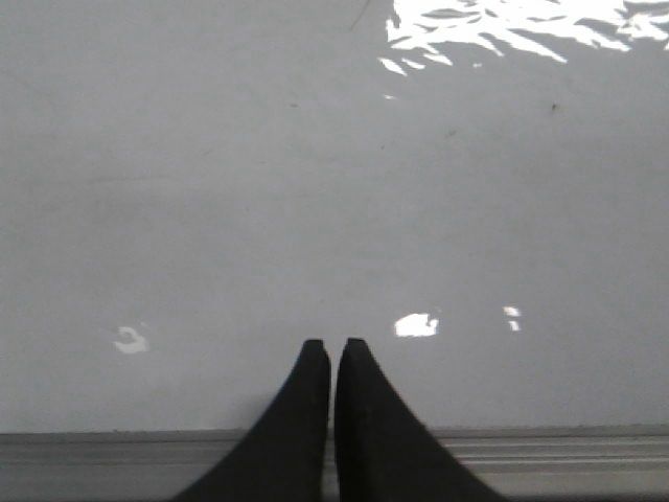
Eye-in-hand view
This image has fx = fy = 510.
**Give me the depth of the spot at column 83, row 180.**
approximately 166 mm

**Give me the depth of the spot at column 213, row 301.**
approximately 162 mm

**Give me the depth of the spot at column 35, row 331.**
approximately 164 mm

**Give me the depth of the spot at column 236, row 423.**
approximately 159 mm

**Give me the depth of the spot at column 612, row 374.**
approximately 152 mm

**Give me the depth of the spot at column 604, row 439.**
approximately 150 mm

